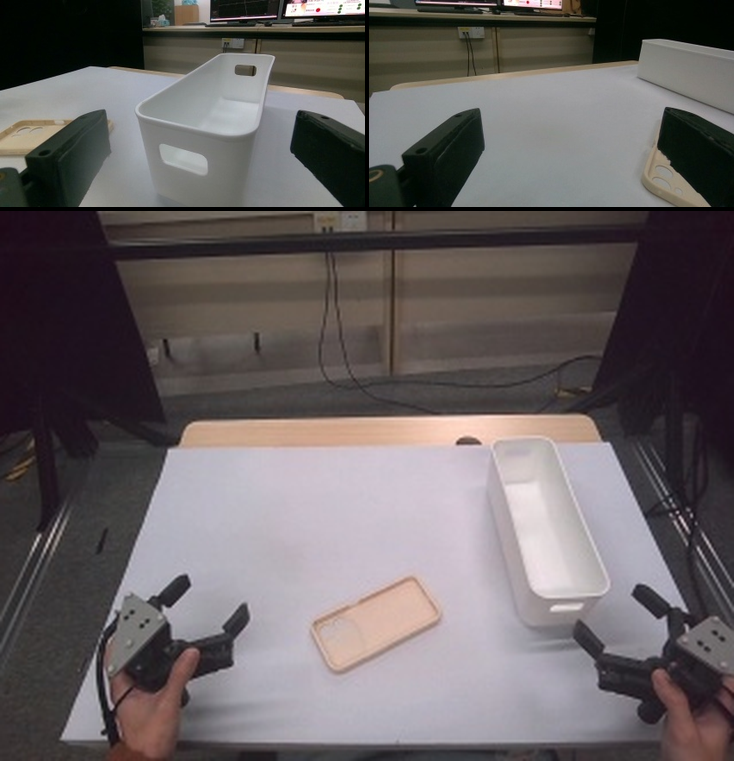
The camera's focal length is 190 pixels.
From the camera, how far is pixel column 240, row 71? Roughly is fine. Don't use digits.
Sixty inches.
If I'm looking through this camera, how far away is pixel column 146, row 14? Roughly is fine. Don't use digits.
Eighty-six inches.
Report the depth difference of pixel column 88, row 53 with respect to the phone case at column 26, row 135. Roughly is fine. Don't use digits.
Fifty-one inches.
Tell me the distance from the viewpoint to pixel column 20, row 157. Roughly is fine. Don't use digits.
Ten inches.
